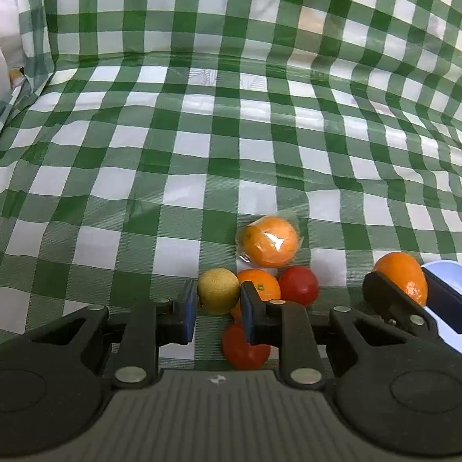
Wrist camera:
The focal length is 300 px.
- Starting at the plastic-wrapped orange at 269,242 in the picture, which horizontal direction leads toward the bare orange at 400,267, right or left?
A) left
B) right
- B)
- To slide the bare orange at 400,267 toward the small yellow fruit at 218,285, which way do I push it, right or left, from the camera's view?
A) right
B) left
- B)
